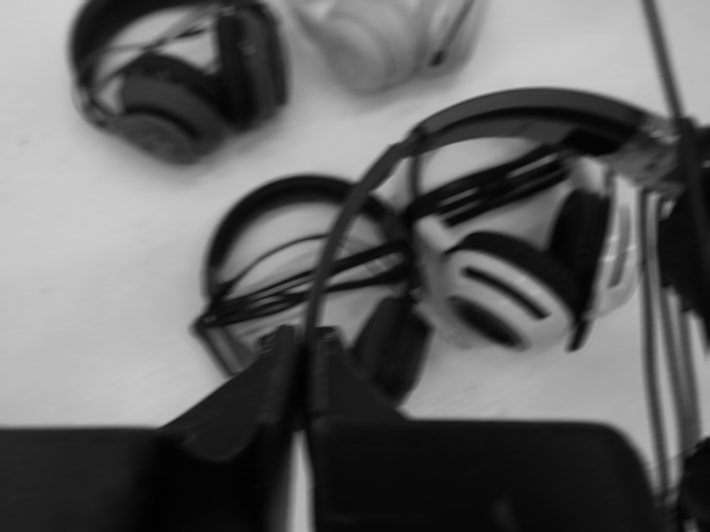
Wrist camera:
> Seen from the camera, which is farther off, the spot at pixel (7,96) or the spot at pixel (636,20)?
It's the spot at pixel (636,20).
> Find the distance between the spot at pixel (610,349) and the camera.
It's roughly 44.8 cm from the lens.
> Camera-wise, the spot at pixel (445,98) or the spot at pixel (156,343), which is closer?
It's the spot at pixel (156,343).
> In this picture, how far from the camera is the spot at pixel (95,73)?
About 43.1 cm.
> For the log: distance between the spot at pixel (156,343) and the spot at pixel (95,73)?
Straight line: 23.1 cm.
